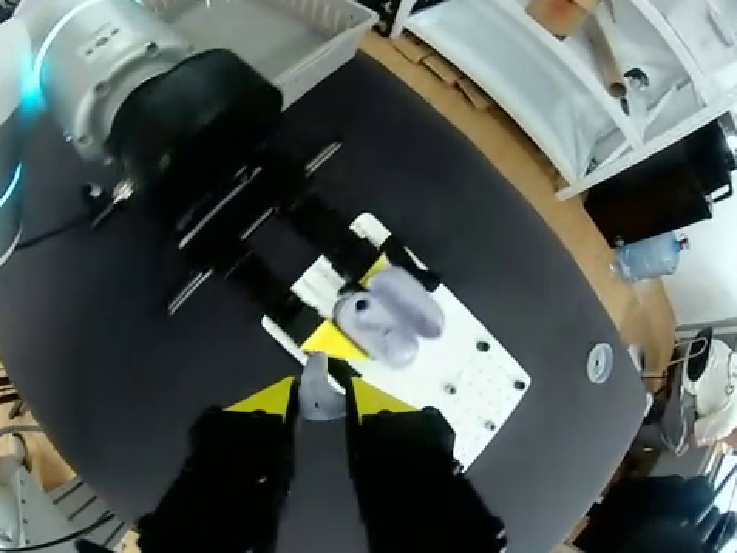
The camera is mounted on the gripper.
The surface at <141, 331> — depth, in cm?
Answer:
about 27.3 cm
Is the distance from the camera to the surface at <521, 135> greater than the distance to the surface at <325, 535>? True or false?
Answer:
true
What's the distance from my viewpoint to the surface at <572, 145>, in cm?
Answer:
about 128.0 cm
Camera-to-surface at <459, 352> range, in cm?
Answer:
about 34.7 cm
